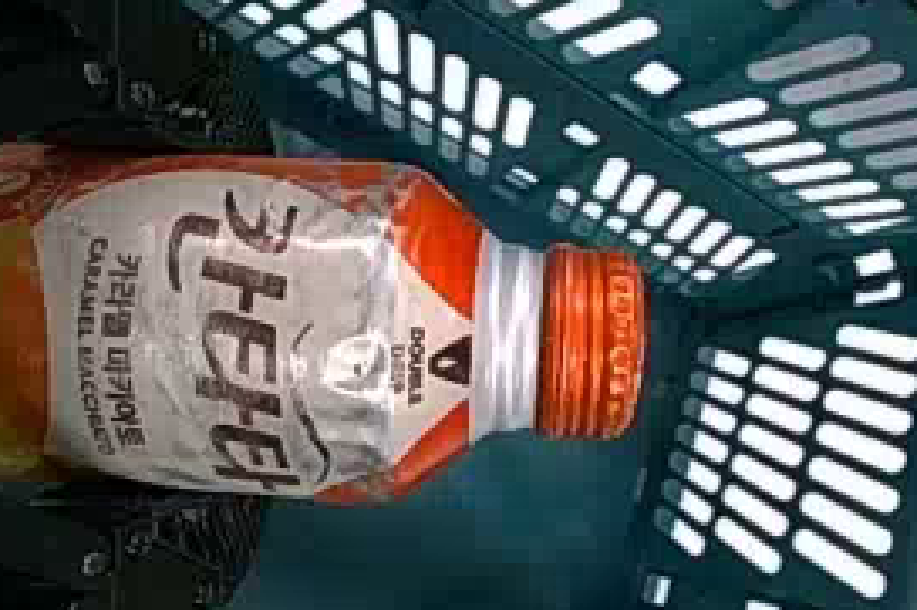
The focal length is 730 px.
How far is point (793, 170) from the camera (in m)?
0.250
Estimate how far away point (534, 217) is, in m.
0.344
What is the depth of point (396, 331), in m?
0.125
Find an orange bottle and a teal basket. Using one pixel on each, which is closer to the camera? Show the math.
Orange bottle: at (230, 325), depth ~ 12.8 cm
Teal basket: at (648, 79), depth ~ 23.1 cm
Compare the depths: 12.8 < 23.1
Closer: orange bottle
